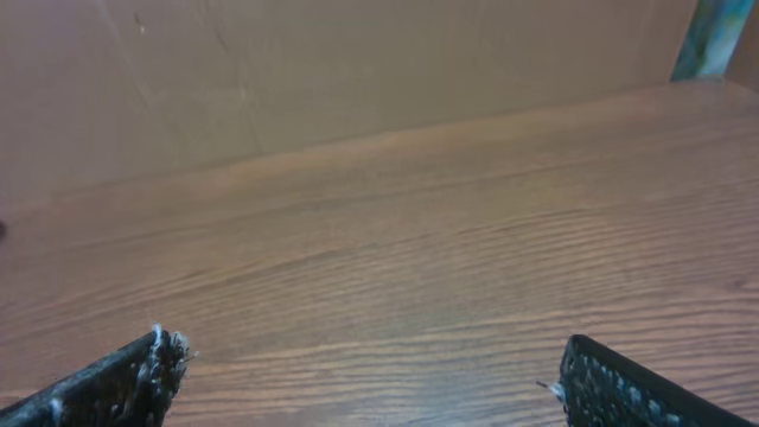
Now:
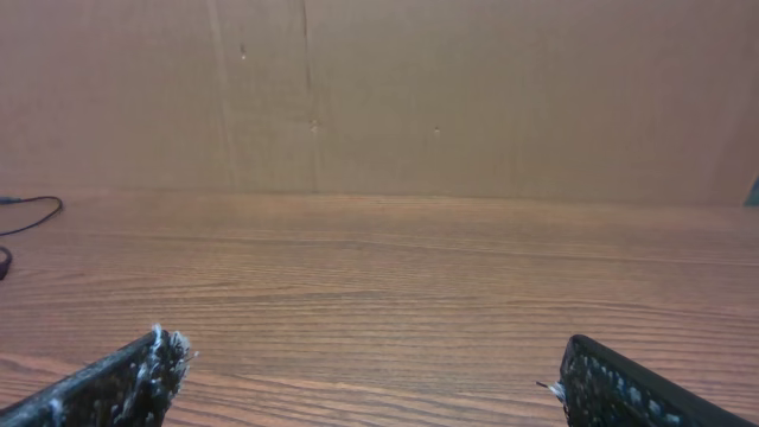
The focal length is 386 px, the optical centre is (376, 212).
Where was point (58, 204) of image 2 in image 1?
[1, 227]
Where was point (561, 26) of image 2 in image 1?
out of view
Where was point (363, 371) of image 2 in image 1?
[338, 330]
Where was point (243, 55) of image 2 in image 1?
[141, 27]
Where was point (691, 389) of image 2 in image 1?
[613, 280]
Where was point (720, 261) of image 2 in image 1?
[642, 150]
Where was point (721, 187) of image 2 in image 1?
[646, 71]
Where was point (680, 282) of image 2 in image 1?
[608, 180]
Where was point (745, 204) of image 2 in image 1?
[671, 80]
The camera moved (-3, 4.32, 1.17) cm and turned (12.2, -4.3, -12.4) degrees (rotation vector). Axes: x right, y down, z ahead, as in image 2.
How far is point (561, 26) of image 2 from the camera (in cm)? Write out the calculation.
Match in image 1: out of view, so can't triangulate
Estimated depth ≈ 51.4 cm
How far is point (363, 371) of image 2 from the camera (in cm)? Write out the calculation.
Match in image 1: (338, 330)
Lens distortion: small
Without the rotation = (338, 330) rotated by (-12.2, 4.3, 12.4) degrees = (329, 417)
Parallax in y = 417 − 371 = 46 px
Pixels from centre = 417 − 212 = 205 px
Depth = (focal length × move down − pixels from centre × move ahead) / parallax = (386 × 4.32 − 205 × 1.17) / 46 = (1667.52 − 239.85) / 46 = 1427.67 / 46 = 31.0 cm
